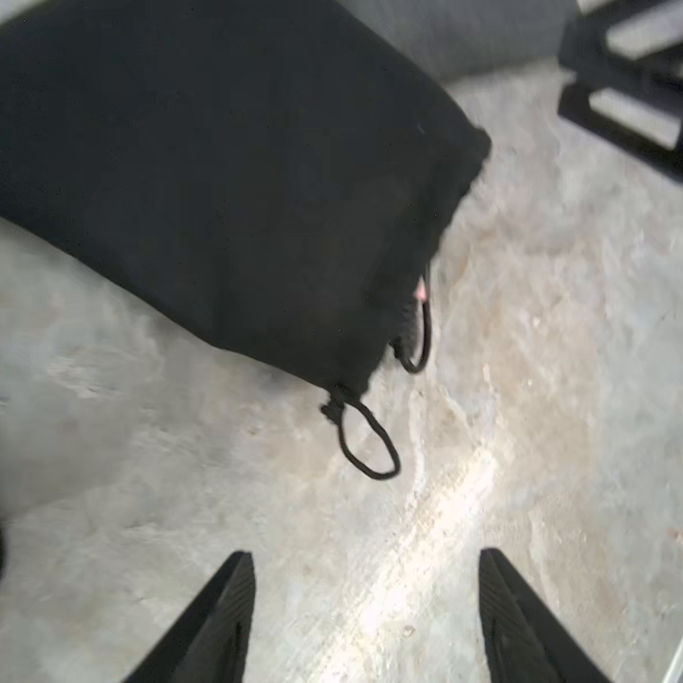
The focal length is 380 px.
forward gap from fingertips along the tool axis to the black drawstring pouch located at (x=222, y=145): 13.8 cm
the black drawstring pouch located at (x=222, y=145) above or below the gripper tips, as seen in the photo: Above
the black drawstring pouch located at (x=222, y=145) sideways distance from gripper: Left: 6.8 cm
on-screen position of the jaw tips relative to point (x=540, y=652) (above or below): Above
